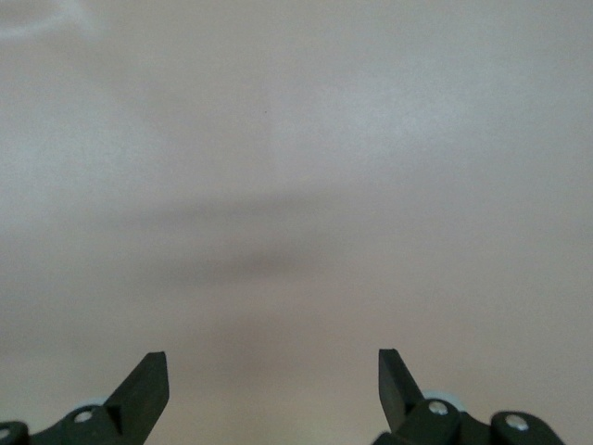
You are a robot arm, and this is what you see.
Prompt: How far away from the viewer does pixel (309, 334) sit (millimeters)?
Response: 644

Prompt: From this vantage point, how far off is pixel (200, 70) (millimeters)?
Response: 574

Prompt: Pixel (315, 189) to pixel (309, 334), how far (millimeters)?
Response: 260

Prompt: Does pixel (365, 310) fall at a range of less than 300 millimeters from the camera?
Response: No.

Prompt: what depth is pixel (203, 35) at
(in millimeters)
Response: 562

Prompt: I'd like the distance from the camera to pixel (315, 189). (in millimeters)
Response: 593

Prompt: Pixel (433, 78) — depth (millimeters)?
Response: 543

